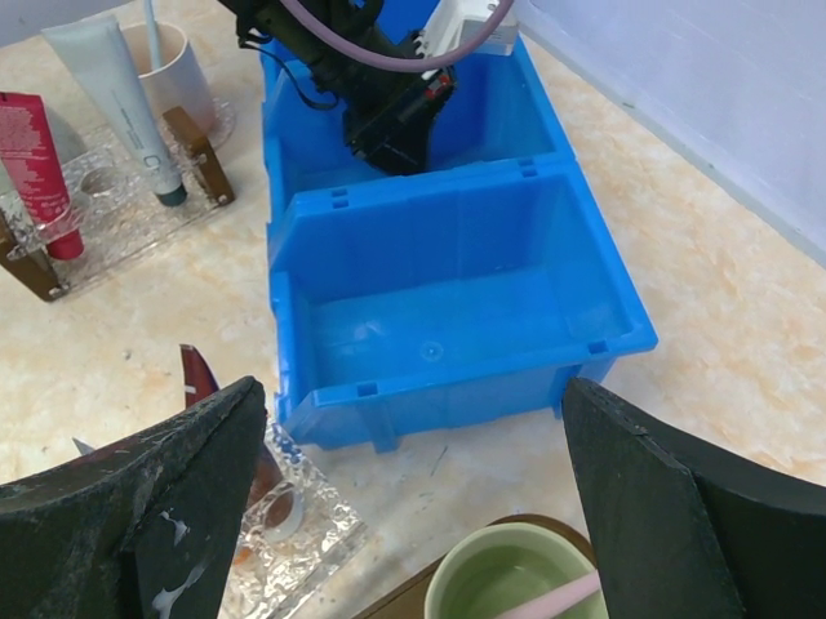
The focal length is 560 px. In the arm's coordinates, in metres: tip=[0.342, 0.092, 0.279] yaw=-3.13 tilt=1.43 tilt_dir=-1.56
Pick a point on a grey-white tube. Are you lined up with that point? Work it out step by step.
Grey-white tube: at (87, 41)
Where the gripper would land, going straight down: (423, 556)
Offset right in the image ≈ -0.238 m
Offset up in the image ≈ 0.309 m
Image right, in the arm's axes = (cos(yaw), sin(yaw)) = (cos(-3.13), sin(-3.13)) = (-1.000, -0.012)
Image up, in the arm's axes = (-sin(yaw), cos(yaw)) = (0.012, -1.000)
Move = offset right * image right + offset up * image up = -0.238 * (-1.000, -0.012) + 0.309 * (0.012, -1.000) = (0.242, -0.306) m
New position = tip + move = (0.342, 0.092) + (0.242, -0.306) = (0.584, -0.214) m
Length of the move = sqrt(0.242^2 + (-0.306)^2) = 0.390 m
Lined up (within 0.02 m)? 0.390 >= 0.02, so no
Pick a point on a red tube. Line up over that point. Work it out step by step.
Red tube: at (10, 112)
Where the gripper would land, going straight down: (423, 556)
Offset right in the image ≈ -0.295 m
Offset up in the image ≈ 0.269 m
Image right, in the arm's axes = (cos(yaw), sin(yaw)) = (cos(-3.13), sin(-3.13)) = (-1.000, -0.012)
Image up, in the arm's axes = (-sin(yaw), cos(yaw)) = (0.012, -1.000)
Move = offset right * image right + offset up * image up = -0.295 * (-1.000, -0.012) + 0.269 * (0.012, -1.000) = (0.298, -0.265) m
New position = tip + move = (0.342, 0.092) + (0.298, -0.265) = (0.640, -0.173) m
Length of the move = sqrt(0.298^2 + (-0.265)^2) = 0.399 m
Already lined up (within 0.02 m)? 0.399 >= 0.02, so no
